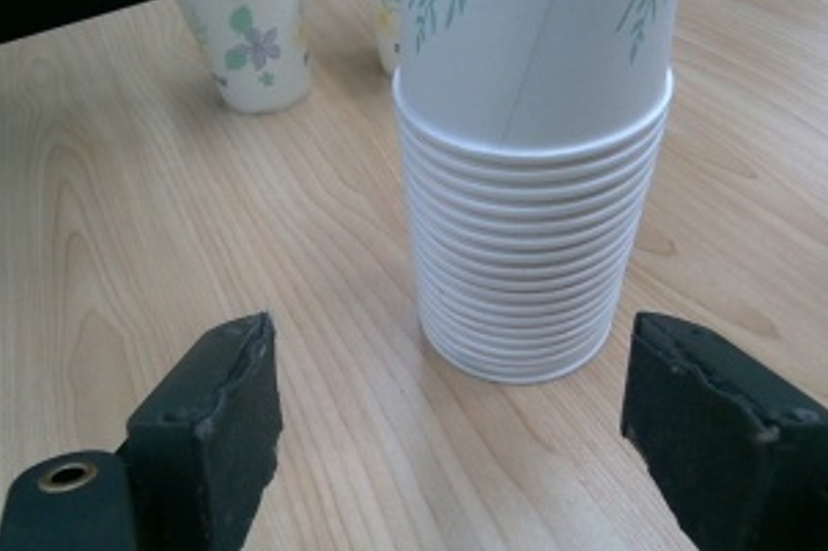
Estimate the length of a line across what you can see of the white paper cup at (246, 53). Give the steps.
Actual size: about 5.3 cm
Edge pixels: (207, 53), (308, 53)
Apparent size = 308 - 207 = 101 px
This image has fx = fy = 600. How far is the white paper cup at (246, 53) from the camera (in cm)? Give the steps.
Distance = focal length * actual size / apparent size = 600 * 5.3 / 101 = 31.5 cm
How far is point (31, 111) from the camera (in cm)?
36.7
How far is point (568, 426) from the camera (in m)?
0.20
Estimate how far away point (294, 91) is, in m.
0.33
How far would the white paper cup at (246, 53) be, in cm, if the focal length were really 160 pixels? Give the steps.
Distance = focal length * actual size / apparent size = 160 * 5.3 / 101 = 8.4 cm
